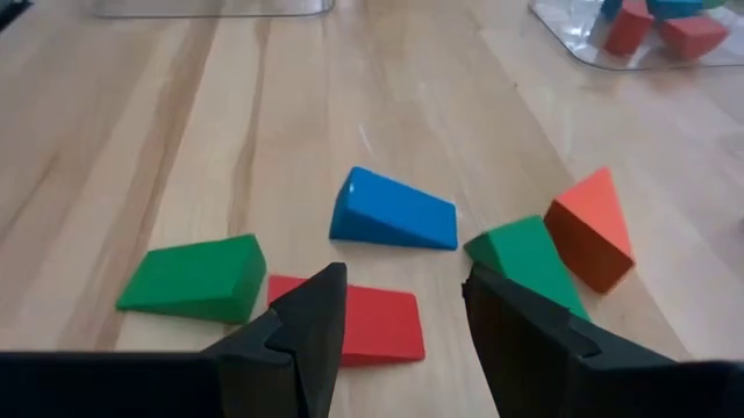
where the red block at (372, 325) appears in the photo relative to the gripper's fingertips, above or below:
below
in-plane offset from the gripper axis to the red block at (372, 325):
left 1.1 centimetres, down 3.9 centimetres
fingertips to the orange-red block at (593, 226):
9.8 centimetres
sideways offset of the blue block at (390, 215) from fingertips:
left 0.3 centimetres
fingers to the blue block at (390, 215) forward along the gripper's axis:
7.2 centimetres
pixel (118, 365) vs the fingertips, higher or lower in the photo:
lower
